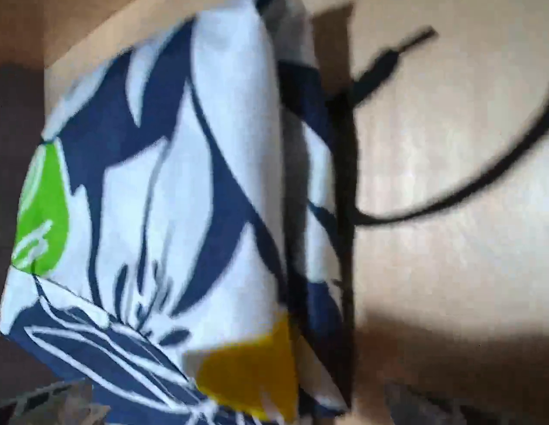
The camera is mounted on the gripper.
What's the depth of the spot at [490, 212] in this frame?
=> 10.4 cm
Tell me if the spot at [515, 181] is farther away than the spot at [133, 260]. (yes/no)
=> No
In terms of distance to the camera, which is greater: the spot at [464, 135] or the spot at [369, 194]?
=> The spot at [369, 194]
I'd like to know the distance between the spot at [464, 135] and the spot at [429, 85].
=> 1.7 cm
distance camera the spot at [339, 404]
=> 13.5 cm
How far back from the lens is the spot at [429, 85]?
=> 11.6 cm
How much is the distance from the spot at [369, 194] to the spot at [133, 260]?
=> 8.7 cm
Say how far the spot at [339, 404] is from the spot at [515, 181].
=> 8.7 cm
